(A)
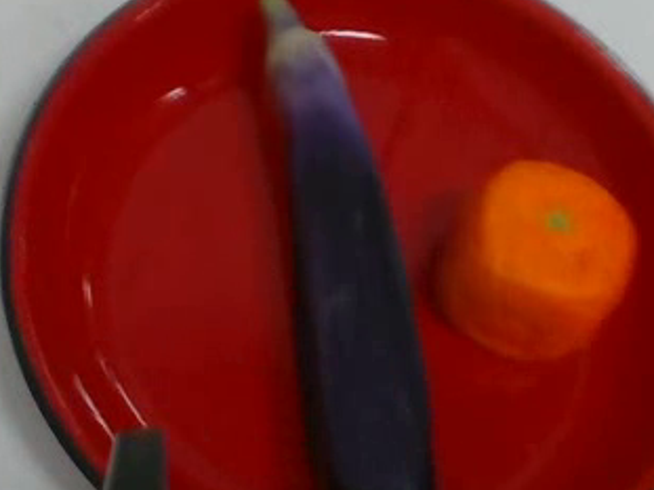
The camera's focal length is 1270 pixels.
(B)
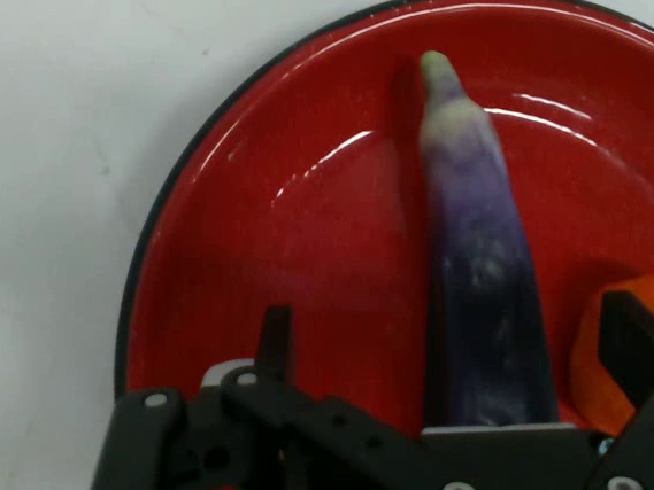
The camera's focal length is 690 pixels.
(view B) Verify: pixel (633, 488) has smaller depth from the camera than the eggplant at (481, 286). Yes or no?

yes

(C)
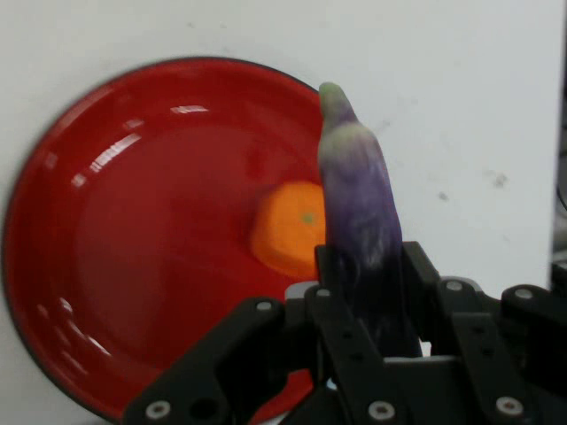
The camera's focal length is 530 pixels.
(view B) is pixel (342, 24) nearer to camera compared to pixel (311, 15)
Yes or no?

yes

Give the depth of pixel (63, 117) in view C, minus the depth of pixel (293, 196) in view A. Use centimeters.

-10.4 cm

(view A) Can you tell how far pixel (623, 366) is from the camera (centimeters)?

approx. 44.7 cm

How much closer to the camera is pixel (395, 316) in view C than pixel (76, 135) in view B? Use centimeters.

6.0 cm

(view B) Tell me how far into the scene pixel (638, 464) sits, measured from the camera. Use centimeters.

approx. 9.8 cm

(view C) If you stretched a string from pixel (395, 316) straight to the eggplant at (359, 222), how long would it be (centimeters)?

approx. 3.5 cm

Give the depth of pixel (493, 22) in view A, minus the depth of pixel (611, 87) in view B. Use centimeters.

23.8 cm

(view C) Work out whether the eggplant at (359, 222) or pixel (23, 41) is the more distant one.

pixel (23, 41)

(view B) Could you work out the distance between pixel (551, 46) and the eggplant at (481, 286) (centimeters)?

approx. 8.9 cm

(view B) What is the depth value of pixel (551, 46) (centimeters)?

approx. 23.5 cm

